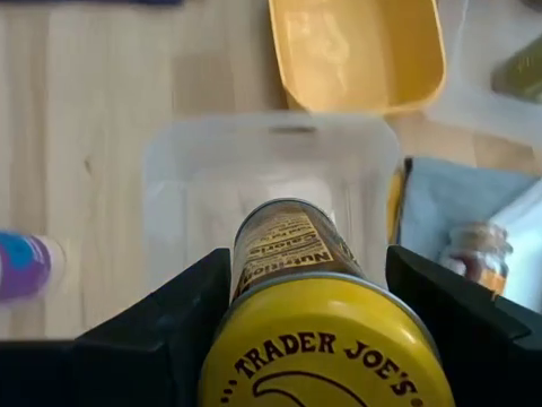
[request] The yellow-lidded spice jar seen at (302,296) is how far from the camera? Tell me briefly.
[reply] Roughly 6.4 centimeters.
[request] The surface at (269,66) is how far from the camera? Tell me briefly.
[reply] Roughly 28.8 centimeters.
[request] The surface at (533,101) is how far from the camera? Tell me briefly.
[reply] Roughly 27.7 centimeters.
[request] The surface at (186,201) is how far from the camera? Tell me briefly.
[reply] Roughly 27.0 centimeters.
